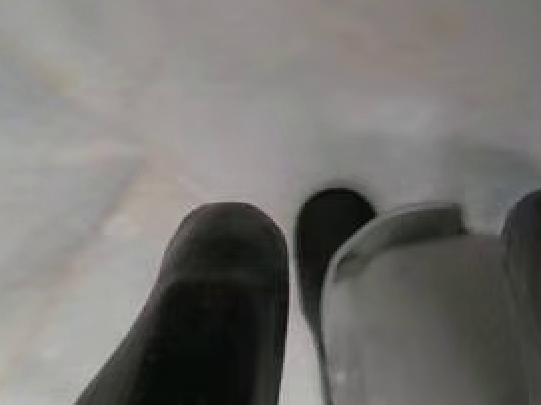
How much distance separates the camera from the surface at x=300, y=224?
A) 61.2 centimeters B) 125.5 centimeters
A)

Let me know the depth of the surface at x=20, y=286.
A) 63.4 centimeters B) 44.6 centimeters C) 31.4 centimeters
A)

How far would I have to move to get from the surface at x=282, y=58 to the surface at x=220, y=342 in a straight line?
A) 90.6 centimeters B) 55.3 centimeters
B)

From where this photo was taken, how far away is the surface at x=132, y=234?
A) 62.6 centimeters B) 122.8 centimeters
A)

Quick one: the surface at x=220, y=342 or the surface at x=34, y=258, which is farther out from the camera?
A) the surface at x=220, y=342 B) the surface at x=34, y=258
B)

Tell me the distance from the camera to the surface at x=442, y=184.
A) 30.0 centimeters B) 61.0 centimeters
B)

